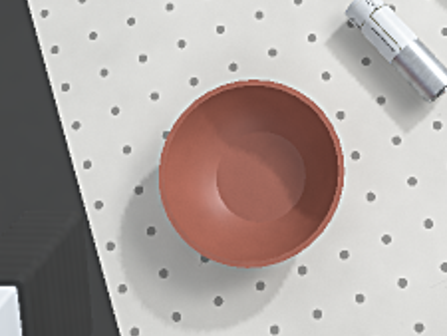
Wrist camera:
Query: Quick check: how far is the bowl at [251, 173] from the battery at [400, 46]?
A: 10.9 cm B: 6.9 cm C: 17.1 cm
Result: A
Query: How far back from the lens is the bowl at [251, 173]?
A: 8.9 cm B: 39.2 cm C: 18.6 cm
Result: B
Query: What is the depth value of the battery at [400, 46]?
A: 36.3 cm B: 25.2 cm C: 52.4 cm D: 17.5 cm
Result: A
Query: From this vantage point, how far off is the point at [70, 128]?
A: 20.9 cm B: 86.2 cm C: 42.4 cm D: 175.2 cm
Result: C
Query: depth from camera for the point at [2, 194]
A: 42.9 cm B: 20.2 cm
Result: A
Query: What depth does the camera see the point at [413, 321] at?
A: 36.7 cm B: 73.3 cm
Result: A
